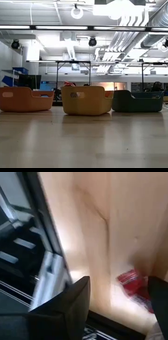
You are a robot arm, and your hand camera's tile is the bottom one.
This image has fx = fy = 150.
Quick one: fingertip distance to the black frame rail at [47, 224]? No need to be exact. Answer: 8 centimetres
